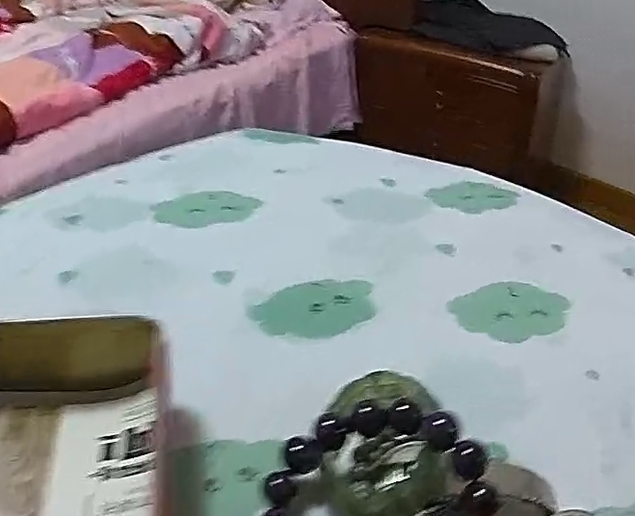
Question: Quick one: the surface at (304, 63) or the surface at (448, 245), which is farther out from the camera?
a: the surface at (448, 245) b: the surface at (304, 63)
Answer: b

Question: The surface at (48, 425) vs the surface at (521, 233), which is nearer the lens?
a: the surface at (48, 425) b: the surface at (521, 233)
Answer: a

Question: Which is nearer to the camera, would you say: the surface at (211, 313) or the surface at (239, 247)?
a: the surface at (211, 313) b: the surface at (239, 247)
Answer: a

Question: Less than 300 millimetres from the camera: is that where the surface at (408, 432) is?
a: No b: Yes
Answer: b

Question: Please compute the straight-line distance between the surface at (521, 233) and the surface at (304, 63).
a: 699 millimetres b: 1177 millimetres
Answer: b

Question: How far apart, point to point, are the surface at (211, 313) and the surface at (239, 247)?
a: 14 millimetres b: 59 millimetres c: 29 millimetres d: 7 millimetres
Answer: b

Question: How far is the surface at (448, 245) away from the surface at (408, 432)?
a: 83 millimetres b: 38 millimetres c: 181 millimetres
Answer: c

